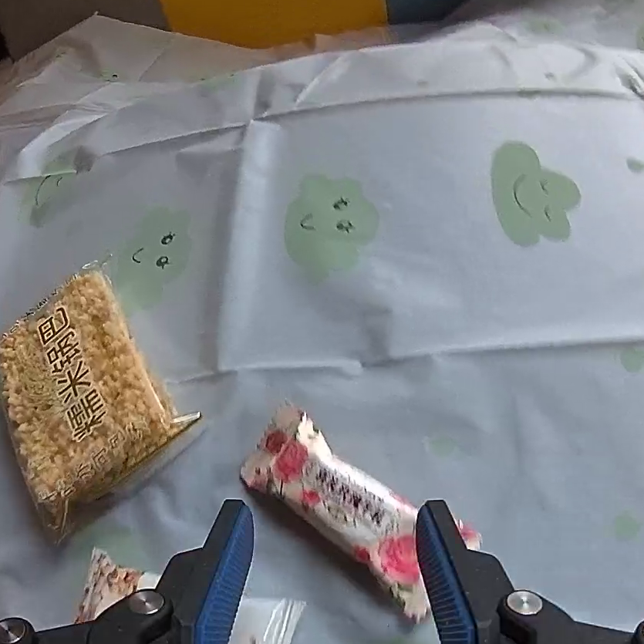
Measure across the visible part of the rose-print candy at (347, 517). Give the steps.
Real size: about 2.4 cm
Edge pixels: (330, 539), (377, 481)
Size in the image = sqrt((377 - 330)^2 + (539 - 481)^2) = 75 px
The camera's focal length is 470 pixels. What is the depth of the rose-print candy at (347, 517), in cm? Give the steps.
Depth = focal length * real size / size in the image = 470 * 2.4 / 75 = 15.0 cm
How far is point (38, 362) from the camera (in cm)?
18.4
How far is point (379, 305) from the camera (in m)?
0.186
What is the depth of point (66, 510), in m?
0.164
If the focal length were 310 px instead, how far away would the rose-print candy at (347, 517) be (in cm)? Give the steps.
Depth = focal length * real size / size in the image = 310 * 2.4 / 75 = 9.9 cm
